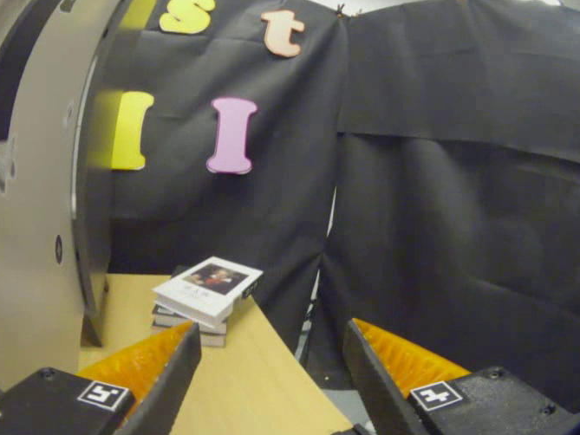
- depth check: the spot at (303, 114) vs the spot at (229, 425), which is farther
(1) the spot at (303, 114) (2) the spot at (229, 425)
- 1
- Let me know the depth of the spot at (193, 37).
(1) 0.131 m (2) 0.742 m (3) 0.416 m (4) 0.233 m
- 2
- Depth-wise, how much farther is the spot at (437, 34) than the spot at (100, 357)?
(1) 0.297 m (2) 0.199 m
- 1
- What distance is the spot at (345, 375) from the camera at?
(1) 1.106 m (2) 2.020 m
- 1
- Distance between the spot at (345, 375) and the spot at (229, 425) please
(1) 0.972 m (2) 4.101 m (3) 1.997 m (4) 8.423 m
- 1
